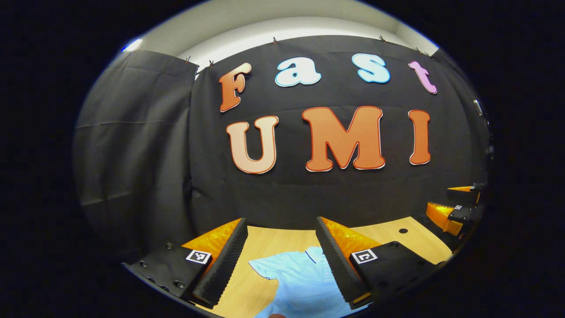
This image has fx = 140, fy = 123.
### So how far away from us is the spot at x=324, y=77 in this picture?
Somewhere near 63.2 centimetres.

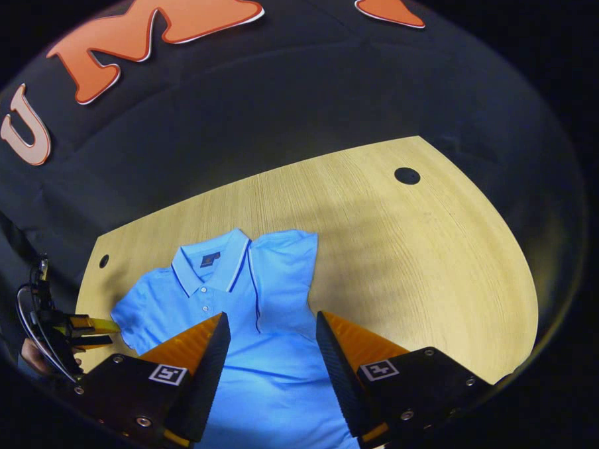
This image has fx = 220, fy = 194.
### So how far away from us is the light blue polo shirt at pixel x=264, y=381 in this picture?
Somewhere near 19.7 centimetres.

